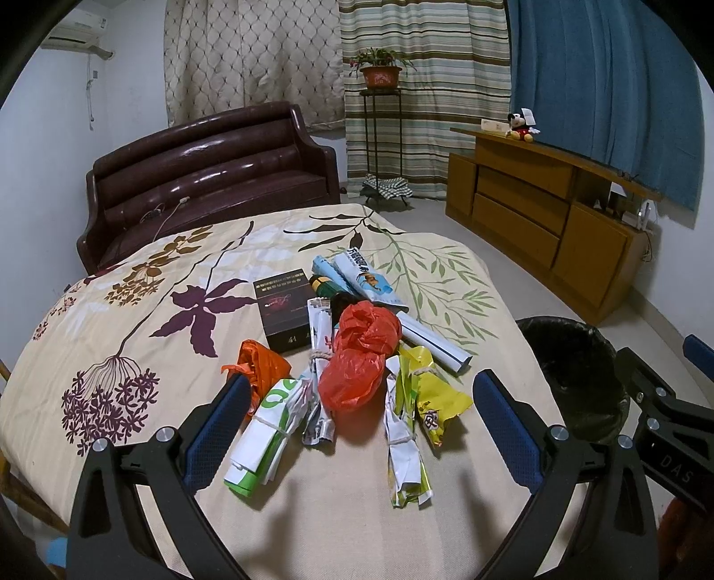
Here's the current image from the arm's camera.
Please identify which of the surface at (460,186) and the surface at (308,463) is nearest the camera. the surface at (308,463)
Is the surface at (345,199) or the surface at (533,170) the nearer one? the surface at (533,170)
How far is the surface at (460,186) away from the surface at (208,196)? 1.76 m
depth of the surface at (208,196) 1.64 m
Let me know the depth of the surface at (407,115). 1.82 m
